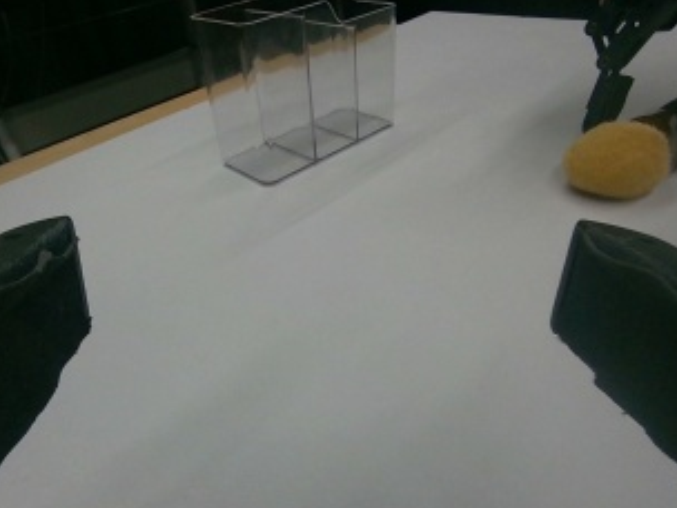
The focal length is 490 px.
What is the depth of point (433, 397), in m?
0.177
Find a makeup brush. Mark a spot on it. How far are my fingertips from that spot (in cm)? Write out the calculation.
Where the fingertips would meet: at (306, 235), depth ≈ 10.8 cm
Makeup brush: at (624, 157), depth ≈ 25.0 cm
Forward = object depth - fingertip depth = 25.0 - 10.8 = 14.2 cm
Right of the fingertips ≈ 17.2 cm
Down from the fingertips ≈ -4.7 cm
Total distance = √(forward² + right² + down²) = √(14.2² + 17.2² + (-4.7)²) = 22.8 cm
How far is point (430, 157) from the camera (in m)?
0.331
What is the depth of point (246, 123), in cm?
31.3
